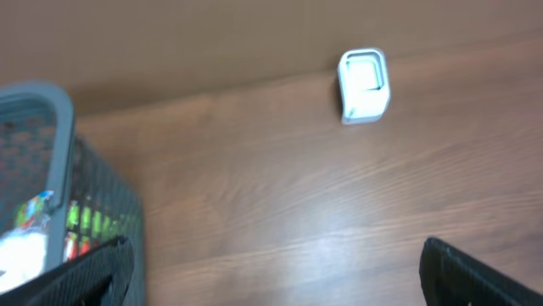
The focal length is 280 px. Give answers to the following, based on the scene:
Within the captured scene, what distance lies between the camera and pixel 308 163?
56.5cm

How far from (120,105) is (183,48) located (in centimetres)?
23.2

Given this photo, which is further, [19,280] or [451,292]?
[19,280]

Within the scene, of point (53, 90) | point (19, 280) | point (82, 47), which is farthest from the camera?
point (82, 47)

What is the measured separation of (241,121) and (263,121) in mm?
50

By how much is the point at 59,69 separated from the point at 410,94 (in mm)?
748

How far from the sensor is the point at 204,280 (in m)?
0.477

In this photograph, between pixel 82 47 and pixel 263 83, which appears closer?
pixel 82 47

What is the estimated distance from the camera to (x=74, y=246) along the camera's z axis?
279 millimetres

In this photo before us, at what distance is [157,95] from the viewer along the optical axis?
2.153 ft

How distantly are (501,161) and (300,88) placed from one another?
0.439 meters

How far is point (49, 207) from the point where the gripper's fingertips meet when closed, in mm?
261

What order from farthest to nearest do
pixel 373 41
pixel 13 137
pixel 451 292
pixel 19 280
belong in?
pixel 373 41, pixel 19 280, pixel 13 137, pixel 451 292

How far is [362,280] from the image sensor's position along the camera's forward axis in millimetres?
466

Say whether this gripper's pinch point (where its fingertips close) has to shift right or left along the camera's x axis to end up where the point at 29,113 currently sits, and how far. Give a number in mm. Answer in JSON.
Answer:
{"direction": "left", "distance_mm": 298}

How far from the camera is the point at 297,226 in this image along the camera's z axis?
511 millimetres

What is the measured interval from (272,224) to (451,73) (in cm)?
55.3

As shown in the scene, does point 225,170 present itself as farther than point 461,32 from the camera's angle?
No

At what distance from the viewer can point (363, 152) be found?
57.1 cm

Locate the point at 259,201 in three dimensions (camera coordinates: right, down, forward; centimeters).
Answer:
(-2.6, 9.3, 53.5)

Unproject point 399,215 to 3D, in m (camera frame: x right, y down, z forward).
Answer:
(0.235, 0.115, 0.510)

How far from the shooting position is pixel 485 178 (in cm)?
53.3

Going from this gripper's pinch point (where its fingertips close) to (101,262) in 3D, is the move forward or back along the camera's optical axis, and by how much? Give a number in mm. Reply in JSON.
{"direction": "back", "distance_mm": 22}

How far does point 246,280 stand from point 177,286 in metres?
0.120

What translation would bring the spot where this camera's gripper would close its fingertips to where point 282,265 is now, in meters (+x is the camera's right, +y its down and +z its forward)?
(0.019, 0.162, 0.387)

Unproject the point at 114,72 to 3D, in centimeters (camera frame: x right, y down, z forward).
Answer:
(-33.3, -17.1, 57.8)

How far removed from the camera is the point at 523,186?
1.714 feet
